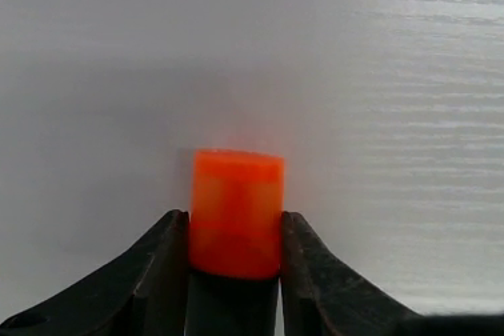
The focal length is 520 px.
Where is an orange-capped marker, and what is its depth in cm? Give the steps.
Location: (239, 187)
Edge pixels: (192, 212), (279, 216)
Size in the image = √((279 - 192)² + (216 - 212)²) = 87 px
True size ≈ 2.4 cm
Distance from the camera = focal length · true size / size in the image = 520 · 2.4 / 87 = 14.3 cm
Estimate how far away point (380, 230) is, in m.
0.155
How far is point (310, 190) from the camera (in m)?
0.155
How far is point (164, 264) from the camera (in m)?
0.106
